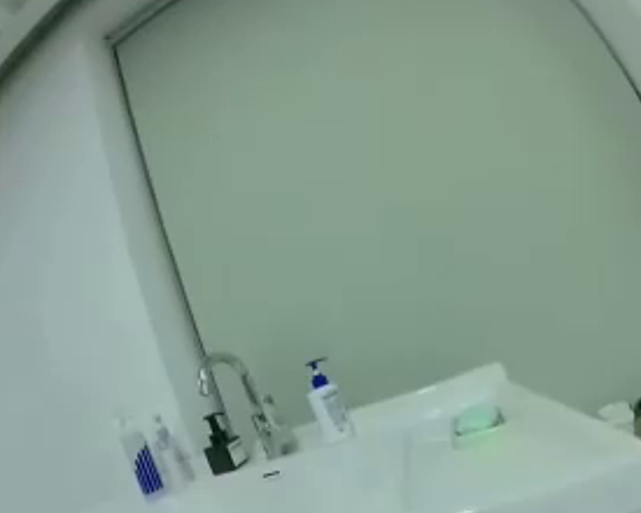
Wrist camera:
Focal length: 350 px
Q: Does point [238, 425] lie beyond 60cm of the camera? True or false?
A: True
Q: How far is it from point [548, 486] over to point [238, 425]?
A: Around 87.2cm
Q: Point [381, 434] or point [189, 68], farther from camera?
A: Point [189, 68]
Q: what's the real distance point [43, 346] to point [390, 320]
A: Around 110.2cm
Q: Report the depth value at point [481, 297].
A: Around 85.1cm
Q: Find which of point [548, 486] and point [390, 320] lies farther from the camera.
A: Point [390, 320]
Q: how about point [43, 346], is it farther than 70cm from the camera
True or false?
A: True
